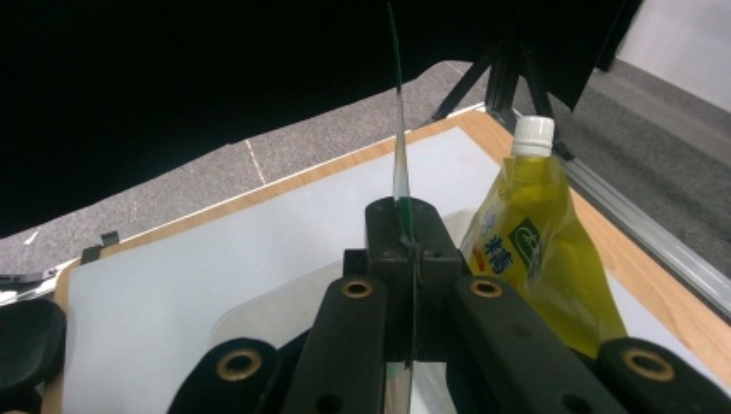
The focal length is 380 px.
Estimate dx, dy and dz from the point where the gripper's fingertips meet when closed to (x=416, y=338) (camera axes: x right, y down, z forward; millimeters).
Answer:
(2, 22, -31)

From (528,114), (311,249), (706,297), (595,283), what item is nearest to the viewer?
(595,283)

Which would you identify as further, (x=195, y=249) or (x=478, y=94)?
(x=478, y=94)

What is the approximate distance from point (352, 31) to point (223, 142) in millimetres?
568

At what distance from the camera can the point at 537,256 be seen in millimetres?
186

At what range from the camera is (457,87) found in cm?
143.4

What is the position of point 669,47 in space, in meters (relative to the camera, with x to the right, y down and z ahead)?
(1.126, -0.587, 1.373)

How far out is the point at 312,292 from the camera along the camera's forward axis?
0.952 feet

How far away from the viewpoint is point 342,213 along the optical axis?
43.6 centimetres

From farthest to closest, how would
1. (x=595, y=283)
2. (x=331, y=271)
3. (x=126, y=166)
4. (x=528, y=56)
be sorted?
(x=528, y=56) > (x=126, y=166) > (x=331, y=271) > (x=595, y=283)

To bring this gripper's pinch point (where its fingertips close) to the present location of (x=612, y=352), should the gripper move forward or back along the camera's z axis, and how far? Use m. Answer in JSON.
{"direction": "back", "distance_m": 0.056}

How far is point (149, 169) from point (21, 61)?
0.434m

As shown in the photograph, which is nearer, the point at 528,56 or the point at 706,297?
the point at 706,297

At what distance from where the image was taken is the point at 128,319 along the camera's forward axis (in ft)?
1.221

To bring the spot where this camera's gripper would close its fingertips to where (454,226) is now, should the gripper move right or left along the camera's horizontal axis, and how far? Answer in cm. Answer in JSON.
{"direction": "right", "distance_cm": 6.4}

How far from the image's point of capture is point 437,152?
0.483 meters

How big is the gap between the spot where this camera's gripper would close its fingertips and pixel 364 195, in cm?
33.8

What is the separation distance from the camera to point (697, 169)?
1251mm

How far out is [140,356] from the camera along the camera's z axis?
34.8cm

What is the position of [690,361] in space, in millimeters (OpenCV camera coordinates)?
(264, 126, 302)

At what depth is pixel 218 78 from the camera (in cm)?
111.2

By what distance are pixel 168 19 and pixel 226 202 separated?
746 millimetres

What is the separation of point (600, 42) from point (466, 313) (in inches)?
50.19

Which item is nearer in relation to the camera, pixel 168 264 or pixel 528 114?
pixel 168 264

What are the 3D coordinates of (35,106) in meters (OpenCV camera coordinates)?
(-0.834, -0.254, 0.943)

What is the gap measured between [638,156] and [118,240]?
1.546 meters

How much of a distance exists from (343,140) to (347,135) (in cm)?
3.2
